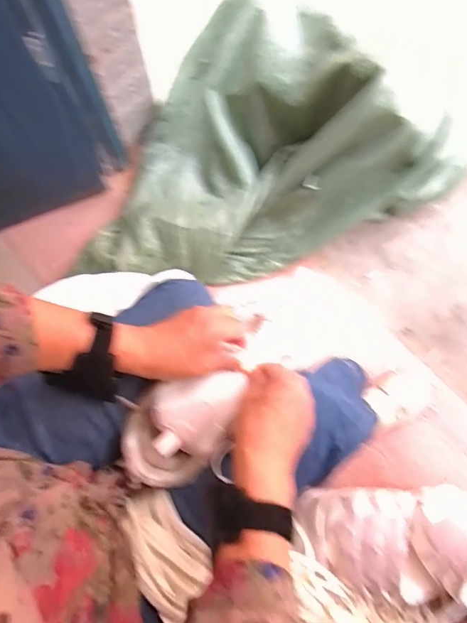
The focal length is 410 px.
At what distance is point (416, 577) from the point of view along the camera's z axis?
2.312 feet

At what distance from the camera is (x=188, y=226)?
2.904 feet

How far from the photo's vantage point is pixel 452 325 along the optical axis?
927 mm

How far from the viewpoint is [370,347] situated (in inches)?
34.92

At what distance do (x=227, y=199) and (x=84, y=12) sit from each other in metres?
0.426

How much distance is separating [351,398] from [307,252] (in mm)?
447

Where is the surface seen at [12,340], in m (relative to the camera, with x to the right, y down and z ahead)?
(-0.163, 0.021, 0.300)

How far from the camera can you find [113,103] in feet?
2.908

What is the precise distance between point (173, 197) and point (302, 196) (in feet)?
0.997

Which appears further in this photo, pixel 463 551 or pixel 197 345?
pixel 463 551

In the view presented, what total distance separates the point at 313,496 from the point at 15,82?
34.63 inches

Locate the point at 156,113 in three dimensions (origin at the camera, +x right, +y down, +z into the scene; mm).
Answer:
(-189, -483, 975)

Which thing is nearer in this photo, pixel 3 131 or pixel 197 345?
pixel 197 345

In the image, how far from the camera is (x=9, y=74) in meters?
0.648

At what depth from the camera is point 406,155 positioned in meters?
0.793

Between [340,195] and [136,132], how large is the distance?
52.5cm

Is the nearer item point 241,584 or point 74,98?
point 241,584

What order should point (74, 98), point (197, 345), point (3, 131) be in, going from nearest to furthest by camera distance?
1. point (197, 345)
2. point (3, 131)
3. point (74, 98)

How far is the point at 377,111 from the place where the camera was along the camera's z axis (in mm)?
721

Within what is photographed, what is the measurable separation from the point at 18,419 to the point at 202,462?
0.186 meters

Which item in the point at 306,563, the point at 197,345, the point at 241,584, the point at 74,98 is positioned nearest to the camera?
the point at 241,584

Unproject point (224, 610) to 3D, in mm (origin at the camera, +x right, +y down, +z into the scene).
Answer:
(-5, 183, 253)

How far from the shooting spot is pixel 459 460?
834 millimetres
